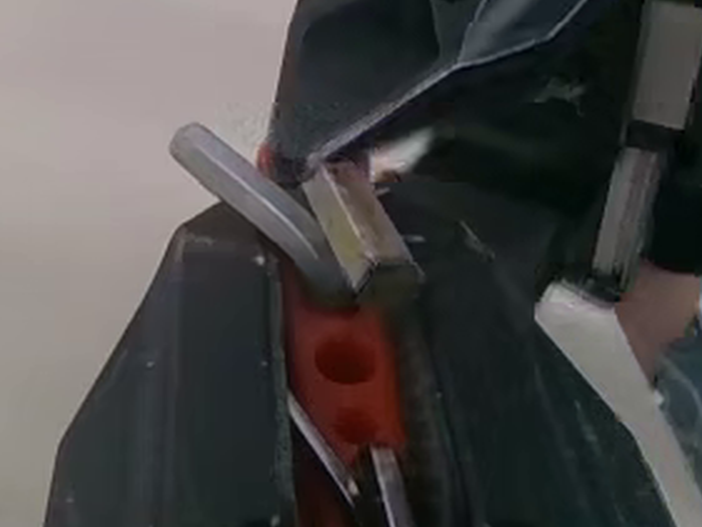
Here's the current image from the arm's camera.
From where the picture was taken, the holder at (x=338, y=370) is about 3 inches away.
From where the picture was taken, the surface at (x=623, y=128) is about 6 inches away.
From where the picture was taken, the surface at (x=683, y=211) is about 6 inches away.
From where the picture was taken, the surface at (x=405, y=31) is about 4 inches away.
From where the picture was taken, the surface at (x=475, y=43) is about 4 inches away.
